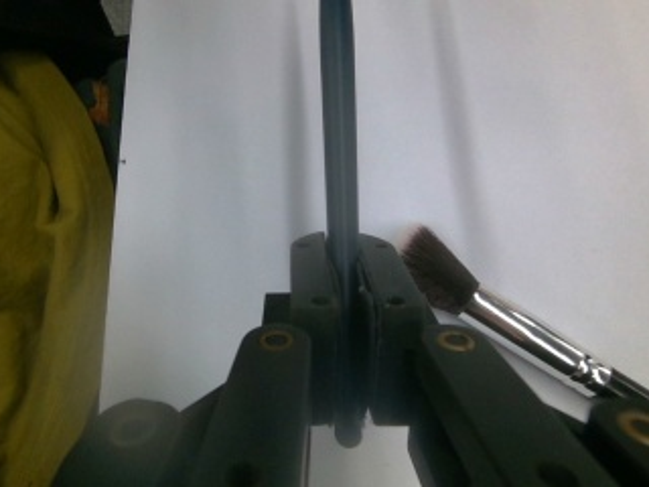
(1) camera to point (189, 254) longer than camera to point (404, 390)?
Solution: yep
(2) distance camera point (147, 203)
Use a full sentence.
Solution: Relative to the camera, point (147, 203) sits at a depth of 17.6 cm.
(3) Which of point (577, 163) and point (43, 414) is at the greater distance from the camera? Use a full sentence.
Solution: Of point (577, 163) and point (43, 414), the camera is farther from point (43, 414).
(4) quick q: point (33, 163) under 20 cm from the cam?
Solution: nope
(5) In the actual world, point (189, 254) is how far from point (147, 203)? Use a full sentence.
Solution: Measured point to point, point (189, 254) and point (147, 203) are 2.9 cm apart.
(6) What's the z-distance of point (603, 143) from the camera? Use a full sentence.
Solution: From the viewpoint of this photo, point (603, 143) is 16.5 cm away.
